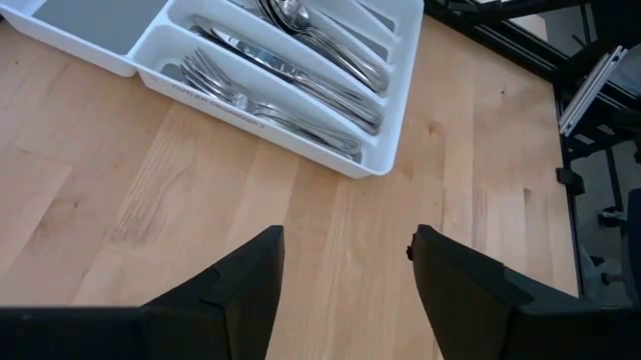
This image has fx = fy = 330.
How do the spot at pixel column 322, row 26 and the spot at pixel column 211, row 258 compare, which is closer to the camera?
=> spot at pixel column 211, row 258
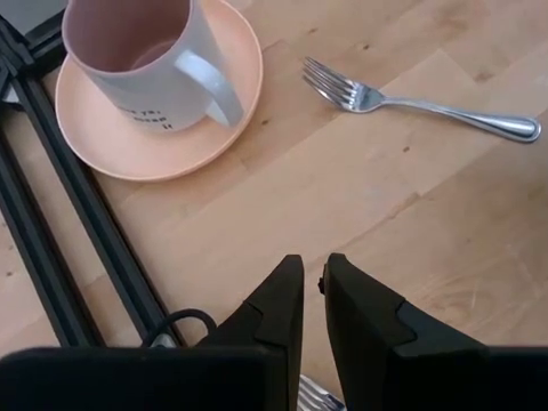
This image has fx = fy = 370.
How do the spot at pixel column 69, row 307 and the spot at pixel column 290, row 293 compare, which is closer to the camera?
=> spot at pixel column 290, row 293
